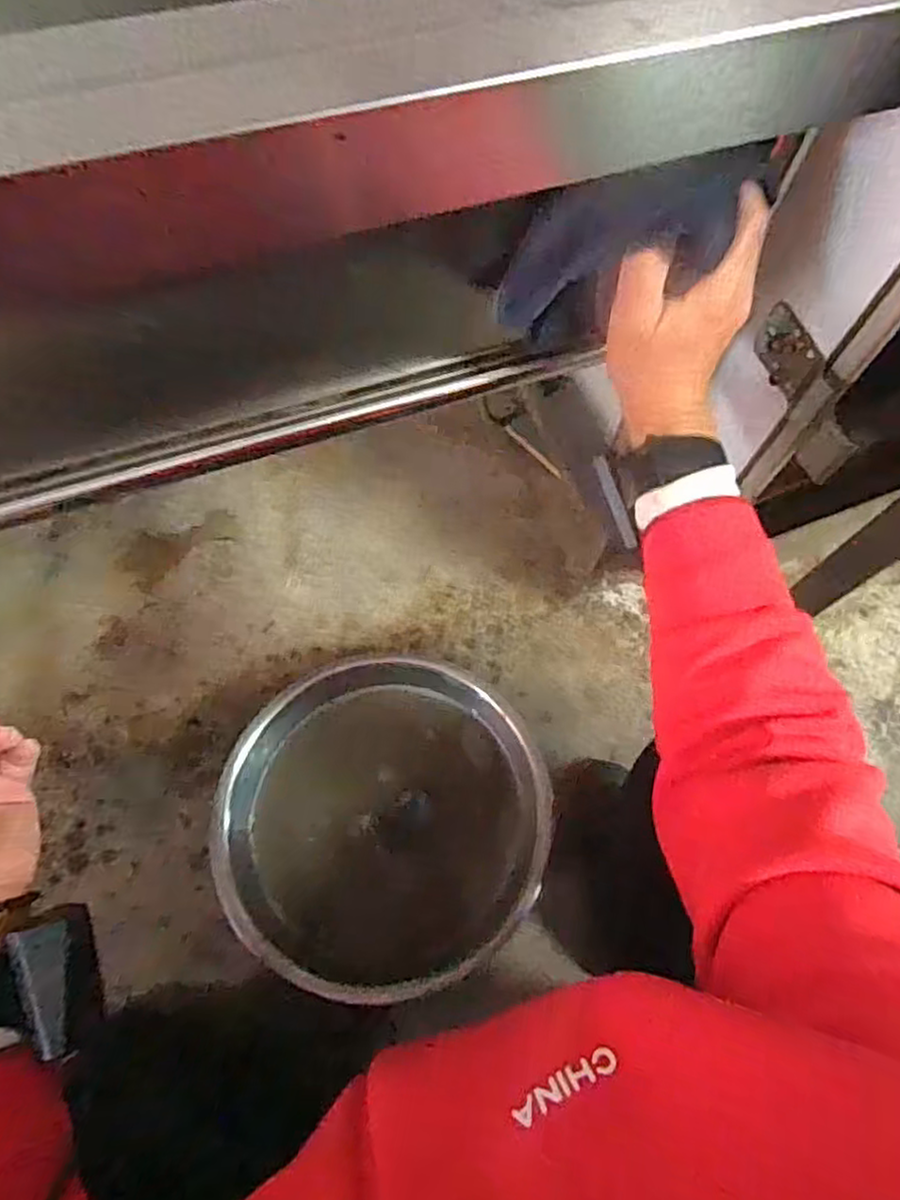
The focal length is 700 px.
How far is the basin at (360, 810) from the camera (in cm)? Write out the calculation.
Endpoints: (380, 656), (380, 1007)
Real size ~ 42.0 cm
Apparent size = 1007 - 656 = 351 px
Distance = focal length * real size / apparent size = 700 * 42.0 / 351 = 83.8 cm
